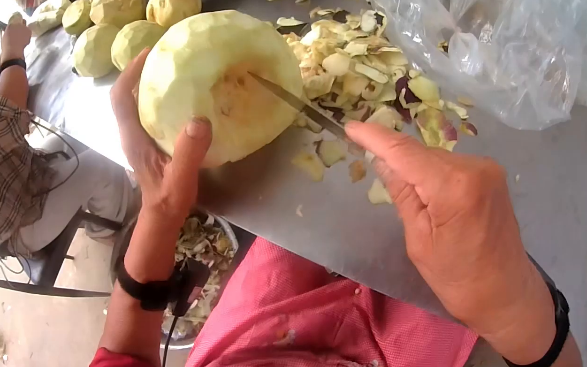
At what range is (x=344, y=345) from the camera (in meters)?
0.379

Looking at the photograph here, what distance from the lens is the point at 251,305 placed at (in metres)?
0.404

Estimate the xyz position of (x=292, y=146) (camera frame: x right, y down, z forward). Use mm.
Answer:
(0, -35, 276)

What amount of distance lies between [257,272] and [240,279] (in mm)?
30

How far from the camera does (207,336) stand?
15.57 inches

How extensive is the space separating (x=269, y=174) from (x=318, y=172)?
47 millimetres

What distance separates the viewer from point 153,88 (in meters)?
0.167

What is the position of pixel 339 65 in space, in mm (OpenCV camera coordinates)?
(47, -114, 263)

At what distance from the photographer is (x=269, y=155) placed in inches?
11.06

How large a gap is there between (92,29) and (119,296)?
403mm

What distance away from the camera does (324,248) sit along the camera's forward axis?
9.32 inches

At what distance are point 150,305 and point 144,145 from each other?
0.172 m

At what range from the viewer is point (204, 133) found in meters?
0.175

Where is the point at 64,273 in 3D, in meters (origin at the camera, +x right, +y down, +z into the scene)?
(-1.223, 0.477, 1.135)

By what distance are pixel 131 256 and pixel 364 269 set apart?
21.4 cm

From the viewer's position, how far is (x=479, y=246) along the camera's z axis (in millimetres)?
110

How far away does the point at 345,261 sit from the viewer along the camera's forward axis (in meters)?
0.231

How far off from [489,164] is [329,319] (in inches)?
14.10
